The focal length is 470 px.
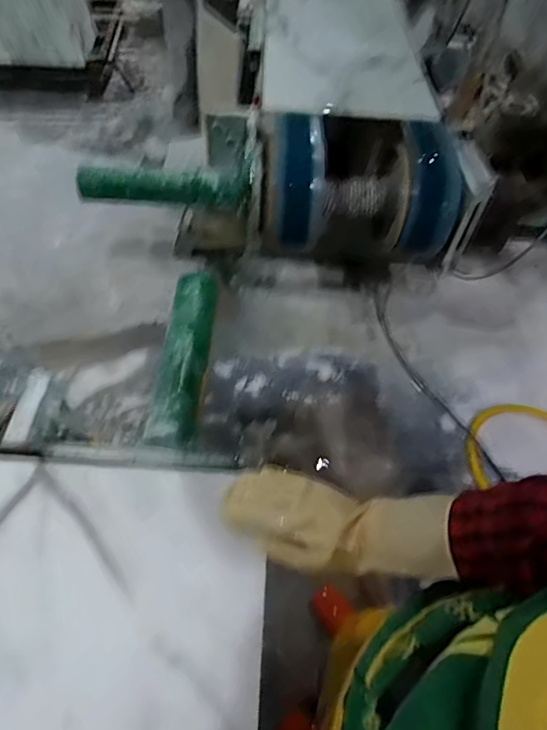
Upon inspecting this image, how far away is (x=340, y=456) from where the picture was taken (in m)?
1.495

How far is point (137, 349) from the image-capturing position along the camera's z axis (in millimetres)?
1702

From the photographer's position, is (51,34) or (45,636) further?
(51,34)

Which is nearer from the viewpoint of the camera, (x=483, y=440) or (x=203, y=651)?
(x=203, y=651)

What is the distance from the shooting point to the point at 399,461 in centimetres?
148.7

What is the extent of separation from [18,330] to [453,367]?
160.8cm

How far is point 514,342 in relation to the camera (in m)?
1.755

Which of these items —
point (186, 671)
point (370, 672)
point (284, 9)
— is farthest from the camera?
point (284, 9)

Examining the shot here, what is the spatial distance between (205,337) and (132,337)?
89.4 centimetres

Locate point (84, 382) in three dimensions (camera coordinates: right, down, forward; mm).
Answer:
(-649, 59, 1605)

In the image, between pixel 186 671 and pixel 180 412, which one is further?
pixel 180 412

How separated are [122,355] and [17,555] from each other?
47.73 inches

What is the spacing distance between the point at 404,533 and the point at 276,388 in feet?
3.487

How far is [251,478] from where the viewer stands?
59.4 centimetres

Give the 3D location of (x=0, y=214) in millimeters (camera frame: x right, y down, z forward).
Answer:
(-1199, -659, 2053)

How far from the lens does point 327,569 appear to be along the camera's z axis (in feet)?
1.637

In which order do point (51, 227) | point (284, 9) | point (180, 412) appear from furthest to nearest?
point (51, 227) → point (284, 9) → point (180, 412)

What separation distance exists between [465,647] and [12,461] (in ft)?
1.757

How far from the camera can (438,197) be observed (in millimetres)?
1130

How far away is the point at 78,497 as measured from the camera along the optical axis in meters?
0.558

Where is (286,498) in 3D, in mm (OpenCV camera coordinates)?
(15, 159, 558)

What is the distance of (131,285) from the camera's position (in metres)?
1.778

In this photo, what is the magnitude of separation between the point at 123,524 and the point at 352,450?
1054 millimetres
